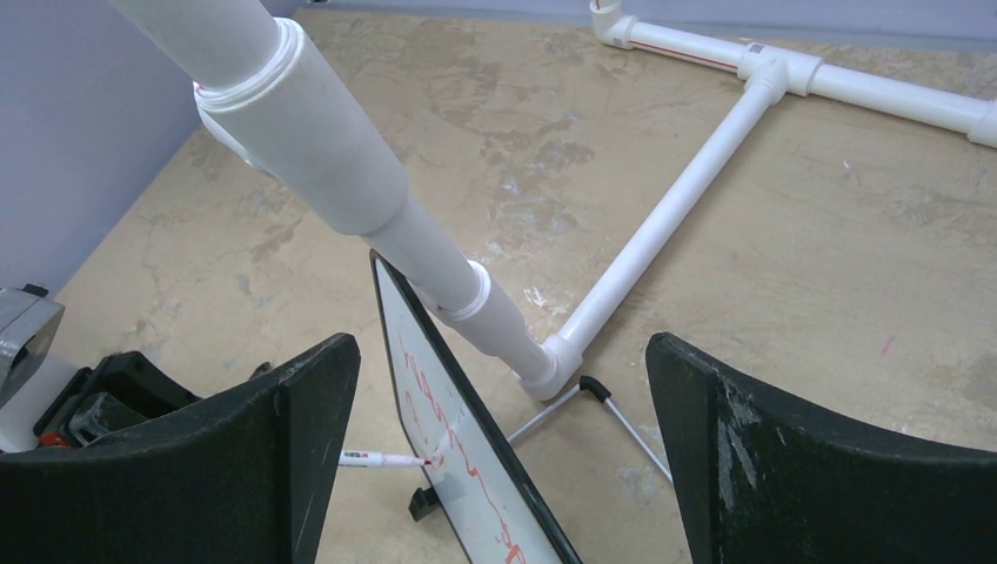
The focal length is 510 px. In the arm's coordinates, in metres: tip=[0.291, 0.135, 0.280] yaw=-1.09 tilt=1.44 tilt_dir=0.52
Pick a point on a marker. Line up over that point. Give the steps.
Marker: at (365, 458)
Where the gripper would land: (615, 535)
Gap right in the picture ≈ -0.152 m
Gap up in the picture ≈ 0.042 m
Picture right, in the arm's axes = (cos(yaw), sin(yaw)) = (cos(-1.09), sin(-1.09)) = (0.462, -0.887)
Picture up, in the arm's axes = (-sin(yaw), cos(yaw)) = (0.887, 0.462)
Move = gap right × picture right + gap up × picture up = -0.152 × (0.462, -0.887) + 0.042 × (0.887, 0.462) = (-0.033, 0.154) m
New position = tip + move = (0.291, 0.135) + (-0.033, 0.154) = (0.258, 0.289) m
Length of the move = √((-0.033)² + 0.154²) = 0.157 m
Lined up before moving (within 0.02 m)? 0.157 ≥ 0.02, so no
